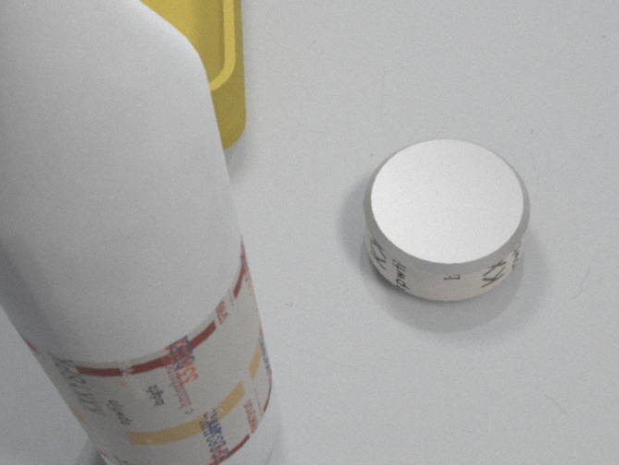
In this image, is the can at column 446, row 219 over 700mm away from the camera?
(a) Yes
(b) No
(b)
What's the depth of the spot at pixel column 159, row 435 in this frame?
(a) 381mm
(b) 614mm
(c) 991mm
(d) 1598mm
(a)
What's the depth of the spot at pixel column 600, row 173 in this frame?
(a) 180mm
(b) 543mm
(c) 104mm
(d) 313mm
(b)
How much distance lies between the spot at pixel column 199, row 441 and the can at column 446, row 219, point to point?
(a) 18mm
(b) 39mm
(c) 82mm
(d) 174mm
(d)
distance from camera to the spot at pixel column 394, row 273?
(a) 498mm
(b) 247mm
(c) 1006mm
(a)
